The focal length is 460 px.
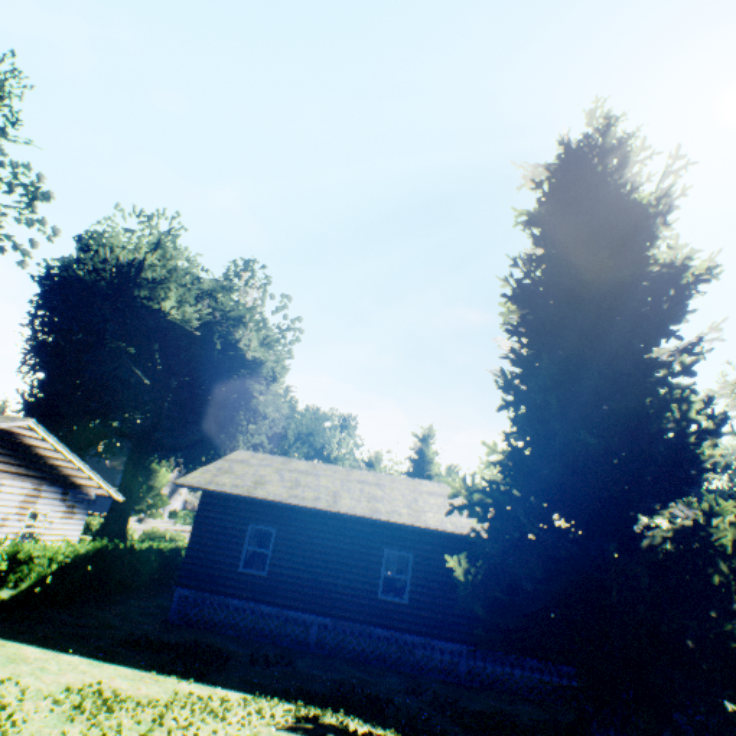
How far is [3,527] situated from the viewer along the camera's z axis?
1713cm

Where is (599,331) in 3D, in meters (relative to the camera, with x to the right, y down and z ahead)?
(6.77, -1.11, 13.72)

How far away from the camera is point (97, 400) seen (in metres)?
30.2

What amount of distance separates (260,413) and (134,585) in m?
14.7

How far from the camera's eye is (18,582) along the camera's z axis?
48.5 ft

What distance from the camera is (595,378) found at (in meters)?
12.2

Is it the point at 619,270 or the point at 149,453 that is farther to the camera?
the point at 149,453

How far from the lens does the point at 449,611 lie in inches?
634

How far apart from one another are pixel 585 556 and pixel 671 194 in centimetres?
1235

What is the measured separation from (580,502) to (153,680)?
38.0ft

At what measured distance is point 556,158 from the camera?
17644mm

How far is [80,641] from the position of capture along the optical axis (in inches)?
496

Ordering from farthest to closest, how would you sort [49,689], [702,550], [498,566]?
[498,566] > [702,550] > [49,689]

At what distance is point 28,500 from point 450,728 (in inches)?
670

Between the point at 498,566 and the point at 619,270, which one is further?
the point at 498,566

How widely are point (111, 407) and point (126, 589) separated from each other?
52.0ft

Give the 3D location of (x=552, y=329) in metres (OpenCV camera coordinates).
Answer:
(5.64, -1.21, 14.37)

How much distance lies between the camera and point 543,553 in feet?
36.2

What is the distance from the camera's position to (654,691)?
10268mm

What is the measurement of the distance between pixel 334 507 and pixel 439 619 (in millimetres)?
5114

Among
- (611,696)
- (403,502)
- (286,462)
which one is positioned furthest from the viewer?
(286,462)

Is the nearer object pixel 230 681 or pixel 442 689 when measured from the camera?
pixel 230 681

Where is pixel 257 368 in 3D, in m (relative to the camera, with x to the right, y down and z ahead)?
(-7.89, -0.01, 32.56)
